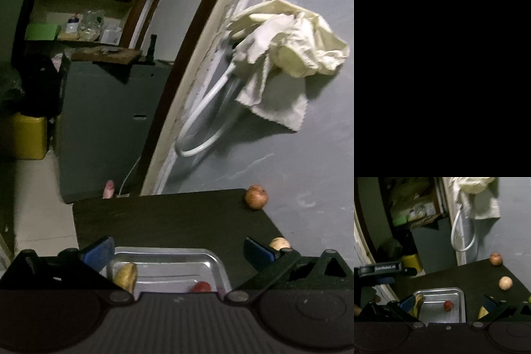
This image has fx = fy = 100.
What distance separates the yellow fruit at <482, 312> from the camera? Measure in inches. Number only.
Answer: 9.9
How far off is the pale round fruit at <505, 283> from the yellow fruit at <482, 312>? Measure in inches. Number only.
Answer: 5.6
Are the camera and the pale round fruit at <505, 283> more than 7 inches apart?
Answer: Yes.
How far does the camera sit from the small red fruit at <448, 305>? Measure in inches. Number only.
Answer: 12.1
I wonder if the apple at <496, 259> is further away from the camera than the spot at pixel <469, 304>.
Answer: Yes.
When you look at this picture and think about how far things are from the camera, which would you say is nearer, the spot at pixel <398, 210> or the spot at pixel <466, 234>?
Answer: spot at pixel <466, 234>
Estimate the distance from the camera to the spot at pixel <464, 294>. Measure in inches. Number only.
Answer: 14.2
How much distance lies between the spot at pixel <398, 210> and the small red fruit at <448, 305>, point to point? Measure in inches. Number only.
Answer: 75.7
